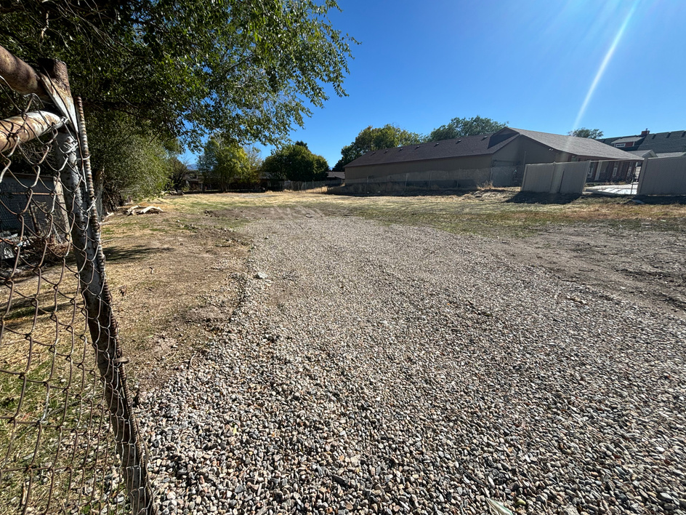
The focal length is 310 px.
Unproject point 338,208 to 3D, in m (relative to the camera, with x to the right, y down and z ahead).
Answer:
(-0.34, -2.97, 19.30)

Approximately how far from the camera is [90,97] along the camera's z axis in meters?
5.91

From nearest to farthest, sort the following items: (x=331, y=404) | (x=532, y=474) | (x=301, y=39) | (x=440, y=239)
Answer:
(x=532, y=474) → (x=331, y=404) → (x=301, y=39) → (x=440, y=239)

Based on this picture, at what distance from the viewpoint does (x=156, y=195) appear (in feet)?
50.0

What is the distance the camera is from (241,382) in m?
2.99

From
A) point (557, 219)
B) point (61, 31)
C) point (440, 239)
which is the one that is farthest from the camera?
point (557, 219)

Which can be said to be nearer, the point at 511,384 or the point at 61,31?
the point at 511,384

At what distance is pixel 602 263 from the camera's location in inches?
269

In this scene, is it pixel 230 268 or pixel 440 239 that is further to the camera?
pixel 440 239

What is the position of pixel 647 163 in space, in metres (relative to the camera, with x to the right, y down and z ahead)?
(15.53, -4.78, 16.80)

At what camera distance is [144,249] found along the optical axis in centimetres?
776

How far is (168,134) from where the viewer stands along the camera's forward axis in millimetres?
7951

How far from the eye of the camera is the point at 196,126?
763cm

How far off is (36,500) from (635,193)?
24088 mm

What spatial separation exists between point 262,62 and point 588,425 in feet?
23.7

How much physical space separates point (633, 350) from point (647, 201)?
16.6 meters

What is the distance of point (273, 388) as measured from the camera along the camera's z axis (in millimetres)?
2918

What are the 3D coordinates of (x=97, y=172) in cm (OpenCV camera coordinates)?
(-900, -311, 1125)

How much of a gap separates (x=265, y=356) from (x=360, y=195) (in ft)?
99.5

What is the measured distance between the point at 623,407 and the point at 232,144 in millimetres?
8898

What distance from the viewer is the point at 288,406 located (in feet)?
8.89

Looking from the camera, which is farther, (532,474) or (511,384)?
(511,384)

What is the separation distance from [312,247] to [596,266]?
251 inches
